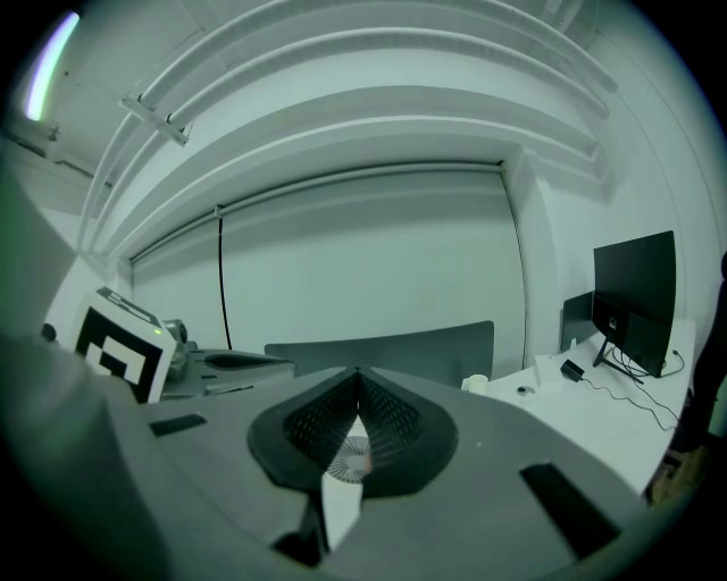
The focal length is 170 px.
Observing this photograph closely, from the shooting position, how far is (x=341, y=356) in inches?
20.74

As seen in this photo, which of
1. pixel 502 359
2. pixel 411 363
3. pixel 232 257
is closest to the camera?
pixel 411 363

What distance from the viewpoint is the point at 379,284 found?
0.787 metres

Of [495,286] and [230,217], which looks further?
[230,217]

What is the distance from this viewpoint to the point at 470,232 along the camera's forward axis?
0.754 metres

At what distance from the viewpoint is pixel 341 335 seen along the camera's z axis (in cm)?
80.0

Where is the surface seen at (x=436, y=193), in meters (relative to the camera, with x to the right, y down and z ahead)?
(0.372, -0.471, 0.768)

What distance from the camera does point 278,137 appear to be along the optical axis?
651 mm

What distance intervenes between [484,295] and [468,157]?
74.8 cm

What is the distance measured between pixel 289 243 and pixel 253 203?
1.210 feet

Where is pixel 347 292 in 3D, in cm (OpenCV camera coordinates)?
(-7.6, 2.8, 80.0)

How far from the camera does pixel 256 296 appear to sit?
844mm

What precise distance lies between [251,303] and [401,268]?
81.5cm

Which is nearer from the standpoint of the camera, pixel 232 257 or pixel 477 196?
pixel 477 196

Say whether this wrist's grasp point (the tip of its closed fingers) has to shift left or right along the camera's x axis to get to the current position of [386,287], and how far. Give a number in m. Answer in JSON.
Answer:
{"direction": "right", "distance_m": 0.115}

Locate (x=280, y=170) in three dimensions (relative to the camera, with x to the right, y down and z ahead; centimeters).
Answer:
(-41.9, -58.2, 71.8)

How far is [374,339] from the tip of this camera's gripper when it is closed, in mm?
434

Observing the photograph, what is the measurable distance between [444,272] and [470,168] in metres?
0.614

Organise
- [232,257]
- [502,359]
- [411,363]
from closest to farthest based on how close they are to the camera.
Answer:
1. [411,363]
2. [502,359]
3. [232,257]

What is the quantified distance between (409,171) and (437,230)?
349 mm

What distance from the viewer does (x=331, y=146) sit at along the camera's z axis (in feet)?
2.061

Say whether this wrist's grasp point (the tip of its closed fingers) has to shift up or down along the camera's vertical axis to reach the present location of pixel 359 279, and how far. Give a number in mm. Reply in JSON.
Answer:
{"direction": "up", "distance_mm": 84}

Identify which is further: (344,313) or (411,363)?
(344,313)

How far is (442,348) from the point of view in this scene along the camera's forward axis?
0.511 meters

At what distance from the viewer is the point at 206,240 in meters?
0.888

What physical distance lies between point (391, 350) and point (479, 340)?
1.007 feet

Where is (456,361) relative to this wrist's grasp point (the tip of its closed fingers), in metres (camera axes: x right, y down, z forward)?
(0.319, 0.200, 0.402)
